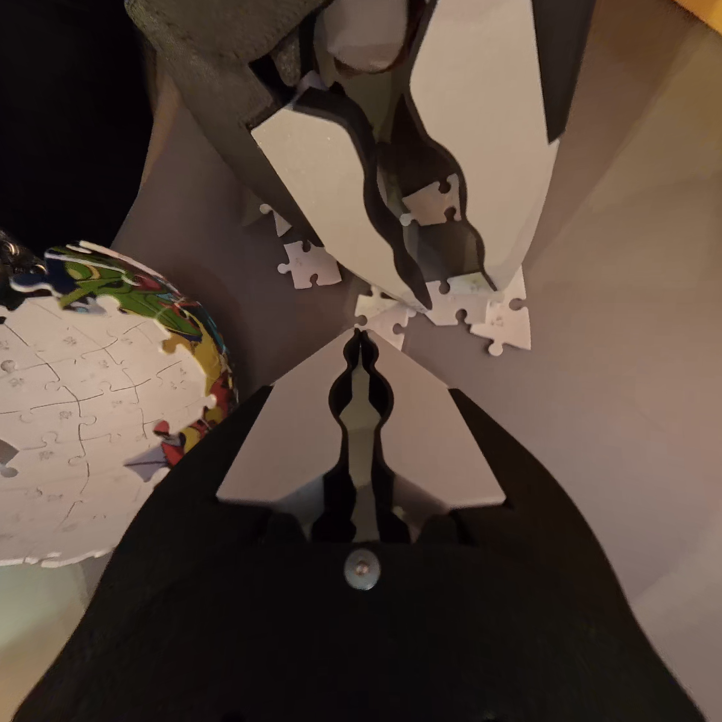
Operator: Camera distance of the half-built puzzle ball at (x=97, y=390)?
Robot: Roughly 12.8 cm
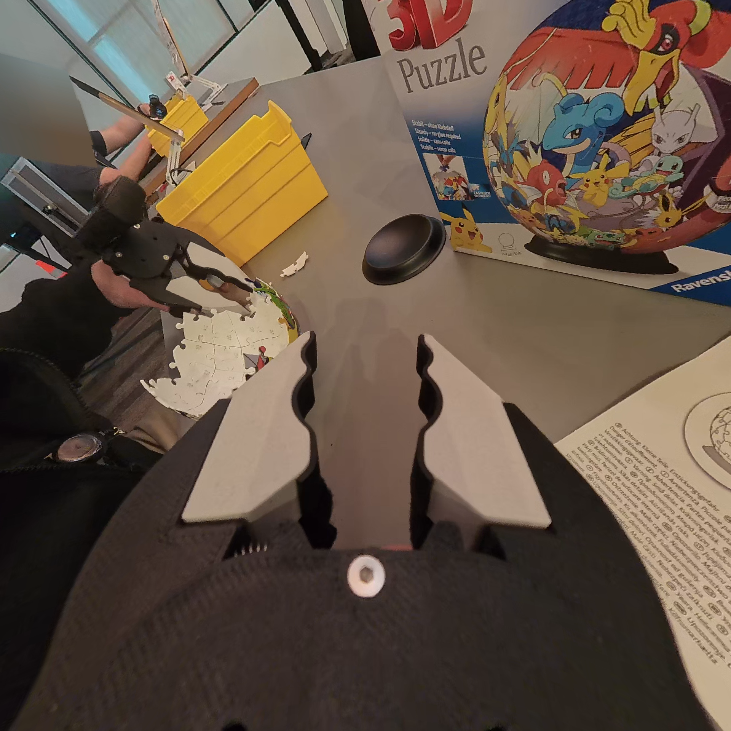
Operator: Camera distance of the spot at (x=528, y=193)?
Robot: Roughly 18.5 cm
